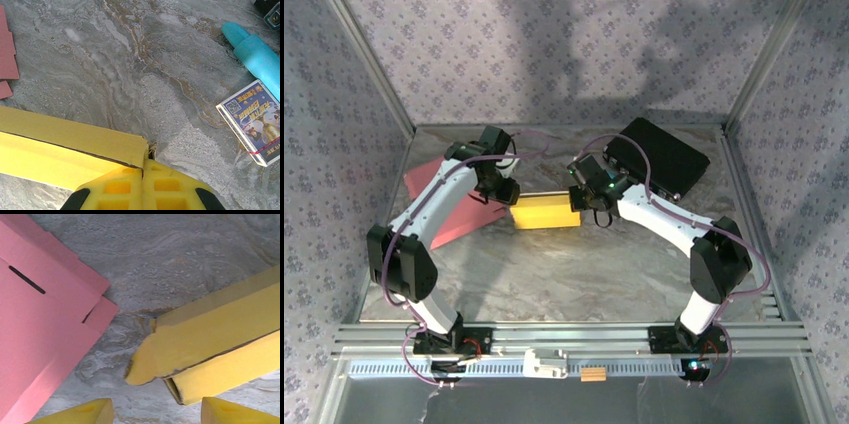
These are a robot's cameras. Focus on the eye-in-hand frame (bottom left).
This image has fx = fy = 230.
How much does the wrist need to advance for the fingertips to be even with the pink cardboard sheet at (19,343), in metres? Around 0.127 metres to go.
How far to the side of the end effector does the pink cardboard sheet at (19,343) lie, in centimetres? Approximately 13.9 centimetres to the left.
